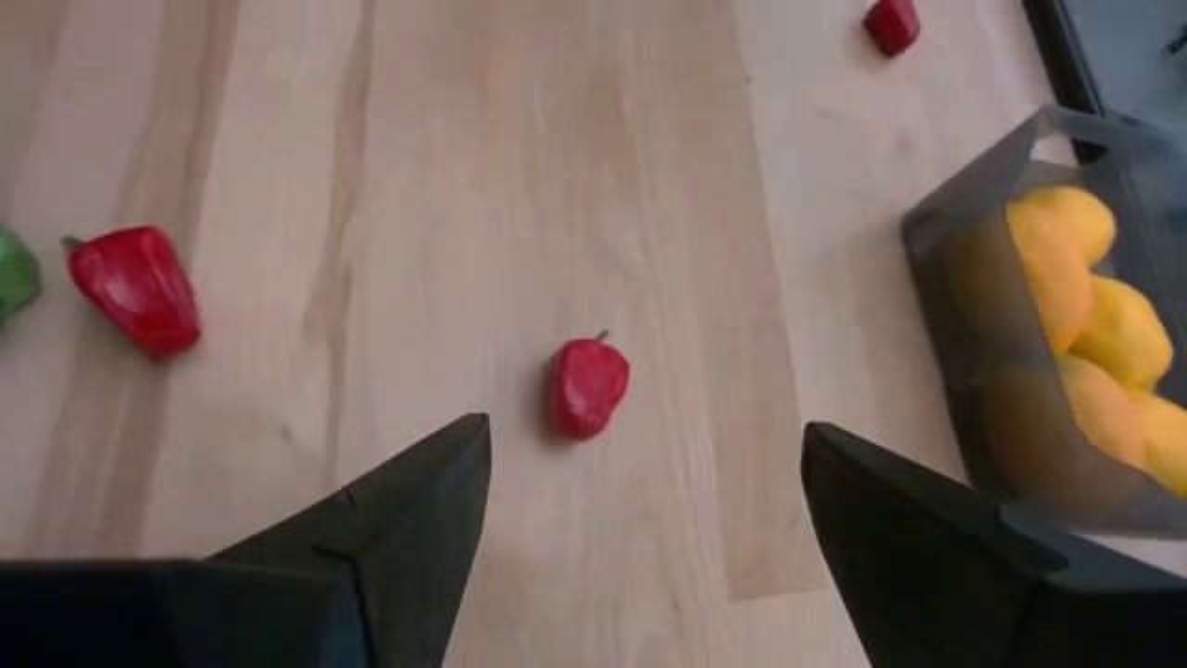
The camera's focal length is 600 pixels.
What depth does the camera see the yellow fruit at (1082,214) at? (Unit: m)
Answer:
0.316 meters.
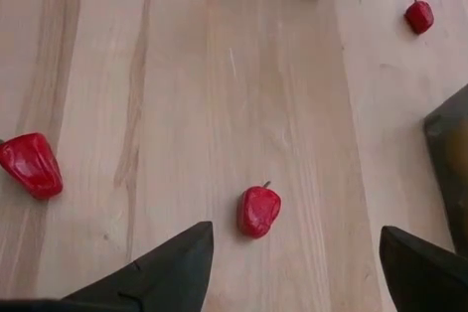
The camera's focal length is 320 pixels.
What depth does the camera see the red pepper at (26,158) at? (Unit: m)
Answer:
0.173 meters.
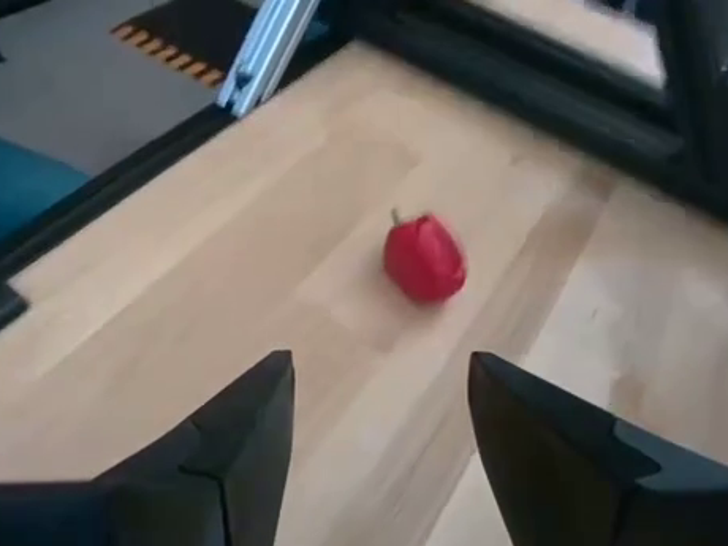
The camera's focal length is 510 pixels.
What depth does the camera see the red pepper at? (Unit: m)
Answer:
0.197 meters.
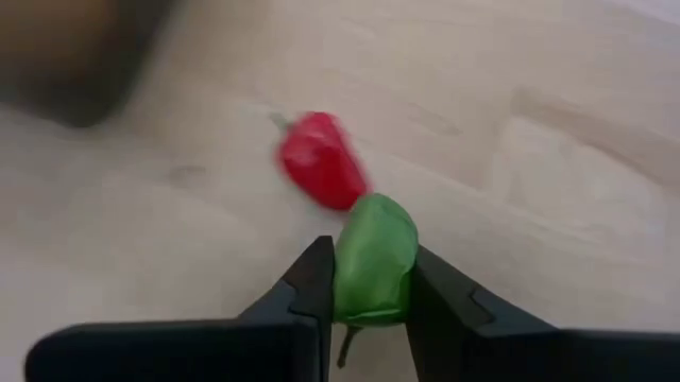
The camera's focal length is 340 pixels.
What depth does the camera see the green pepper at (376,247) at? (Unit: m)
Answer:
0.090 meters.
